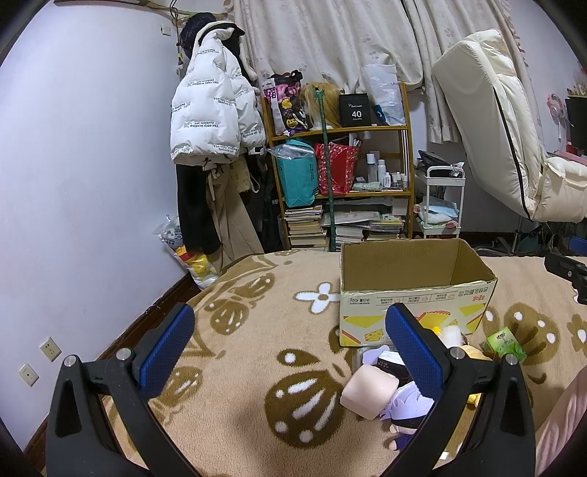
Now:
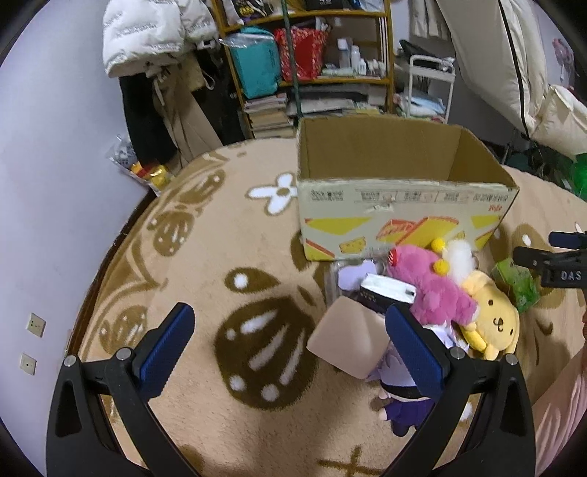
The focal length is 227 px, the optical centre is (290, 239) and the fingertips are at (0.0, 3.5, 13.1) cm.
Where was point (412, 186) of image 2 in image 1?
[413, 293]
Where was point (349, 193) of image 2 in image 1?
[373, 299]
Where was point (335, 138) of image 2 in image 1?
[364, 259]
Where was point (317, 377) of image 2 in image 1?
[343, 424]
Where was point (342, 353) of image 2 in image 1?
[362, 401]
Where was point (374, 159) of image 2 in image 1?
[393, 272]
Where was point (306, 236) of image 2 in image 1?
[342, 328]
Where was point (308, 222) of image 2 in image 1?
[345, 318]
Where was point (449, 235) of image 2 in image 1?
[444, 323]
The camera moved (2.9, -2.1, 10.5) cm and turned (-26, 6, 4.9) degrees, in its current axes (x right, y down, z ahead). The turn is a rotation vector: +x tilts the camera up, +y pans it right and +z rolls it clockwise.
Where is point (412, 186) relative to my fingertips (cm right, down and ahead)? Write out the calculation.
In image 1: (413, 293)
Lens distortion: too large to triangulate
Depth by eye ≈ 15.9 cm
Right of the camera ≈ 9.8 cm
Down from the camera ≈ -4.2 cm
Offset = (right, down, depth) - fingertips = (9.8, -4.2, 15.9) - (0.0, 3.5, 13.1) = (9.8, -7.7, 2.8) cm
Between the fingers? no
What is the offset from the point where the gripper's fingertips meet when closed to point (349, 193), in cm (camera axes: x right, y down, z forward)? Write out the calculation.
In image 1: (373, 299)
Lens distortion: small
With the camera's turn undone = (373, 299) rotated by (26, -6, -4.9) degrees = (346, 188)
Disparity in y = 188 - 193 = -5 px, too small to triangulate
Depth by eye ≈ 17.2 cm
Right of the camera ≈ 4.7 cm
Down from the camera ≈ -3.6 cm
Offset = (right, down, depth) - fingertips = (4.7, -3.6, 17.2) - (0.0, 3.5, 13.1) = (4.7, -7.1, 4.1) cm
Between the fingers? no
